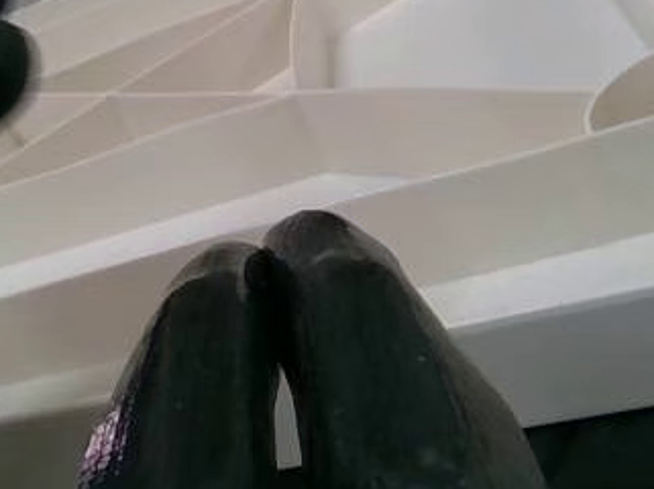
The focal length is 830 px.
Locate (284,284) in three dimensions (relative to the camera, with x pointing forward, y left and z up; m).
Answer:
(0.081, 0.004, -0.004)

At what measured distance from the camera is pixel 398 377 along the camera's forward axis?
6.6 cm

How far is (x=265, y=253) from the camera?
9.0 centimetres

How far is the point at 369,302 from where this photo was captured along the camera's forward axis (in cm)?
7.3

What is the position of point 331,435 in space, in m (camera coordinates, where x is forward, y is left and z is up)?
(0.065, 0.000, -0.015)

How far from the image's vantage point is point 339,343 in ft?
0.229

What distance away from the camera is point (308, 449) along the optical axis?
0.069 metres

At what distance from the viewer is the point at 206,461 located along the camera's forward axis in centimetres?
6.1

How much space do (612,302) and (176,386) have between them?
91mm

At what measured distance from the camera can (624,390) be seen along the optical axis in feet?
0.489

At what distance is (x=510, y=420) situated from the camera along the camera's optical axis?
2.84 inches

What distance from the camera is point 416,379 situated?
2.61 inches

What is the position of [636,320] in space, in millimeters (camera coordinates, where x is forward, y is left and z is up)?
(139, -48, -12)
